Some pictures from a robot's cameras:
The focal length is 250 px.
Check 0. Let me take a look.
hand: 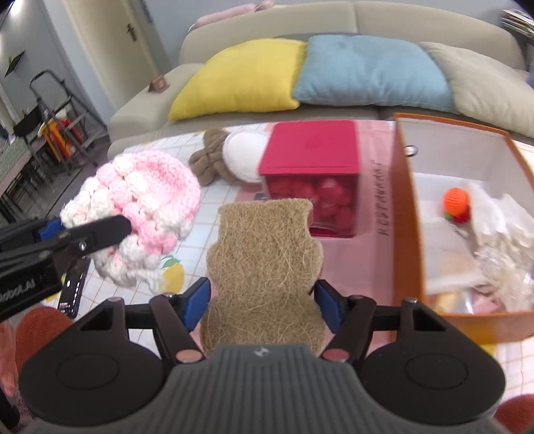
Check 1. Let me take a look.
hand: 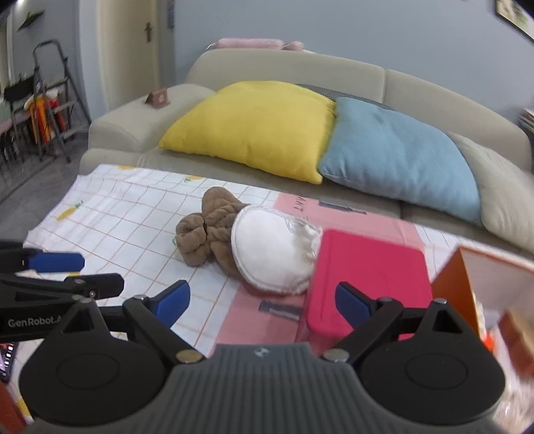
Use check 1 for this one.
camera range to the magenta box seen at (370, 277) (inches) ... 8.1
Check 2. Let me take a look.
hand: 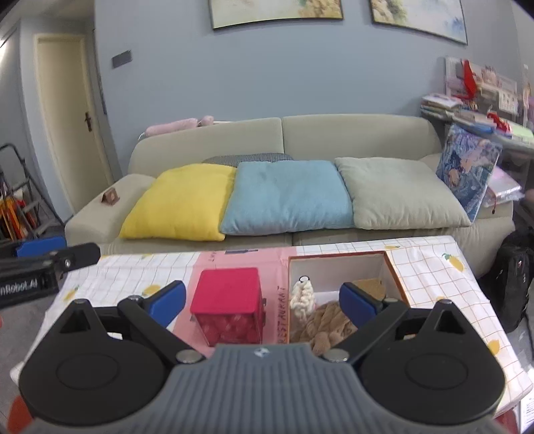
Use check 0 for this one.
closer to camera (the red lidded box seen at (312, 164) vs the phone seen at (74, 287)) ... red lidded box
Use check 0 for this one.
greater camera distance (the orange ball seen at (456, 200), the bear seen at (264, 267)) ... orange ball
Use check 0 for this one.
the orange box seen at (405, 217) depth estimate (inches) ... 9.5
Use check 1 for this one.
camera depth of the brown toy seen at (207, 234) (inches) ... 13.6
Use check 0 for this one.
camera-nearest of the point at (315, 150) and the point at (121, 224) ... point at (121, 224)
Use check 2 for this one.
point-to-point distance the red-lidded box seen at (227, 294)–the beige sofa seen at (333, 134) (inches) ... 44.5
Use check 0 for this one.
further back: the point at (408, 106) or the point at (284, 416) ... point at (408, 106)
